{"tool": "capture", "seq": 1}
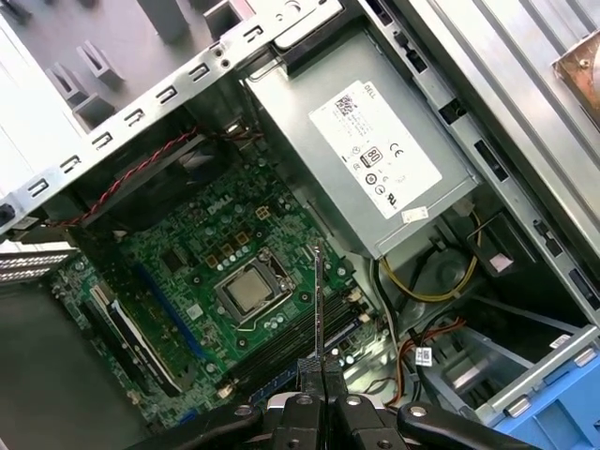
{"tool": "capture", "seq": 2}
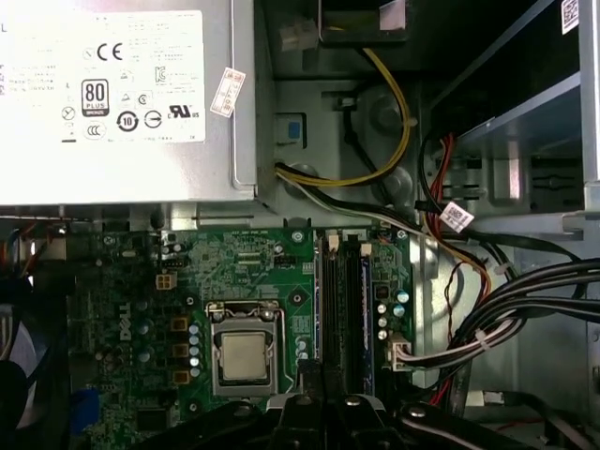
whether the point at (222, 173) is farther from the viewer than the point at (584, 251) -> no
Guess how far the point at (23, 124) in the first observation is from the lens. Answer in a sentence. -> The camera sees the point at (23, 124) in the first observation at a depth of 38.1 centimeters.
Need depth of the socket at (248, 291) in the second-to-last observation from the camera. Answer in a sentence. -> The camera's distance to the socket at (248, 291) in the second-to-last observation comes out to 35.4 centimeters.
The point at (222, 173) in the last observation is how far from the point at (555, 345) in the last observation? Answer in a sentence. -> The direct distance between the point at (555, 345) in the last observation and the point at (222, 173) in the last observation works out to 28.9 centimeters.
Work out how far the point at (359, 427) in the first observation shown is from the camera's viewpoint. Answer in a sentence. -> From the lens, the point at (359, 427) in the first observation shown is about 9.6 centimeters away.
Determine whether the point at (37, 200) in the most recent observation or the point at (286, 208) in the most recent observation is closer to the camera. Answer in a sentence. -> Of the point at (37, 200) in the most recent observation and the point at (286, 208) in the most recent observation, the shallower in depth is the point at (37, 200) in the most recent observation.
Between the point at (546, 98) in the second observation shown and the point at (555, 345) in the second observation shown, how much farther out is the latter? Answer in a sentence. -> Taking the point at (546, 98) in the second observation shown as the reference, the point at (555, 345) in the second observation shown is farther away by 13.5 centimeters.
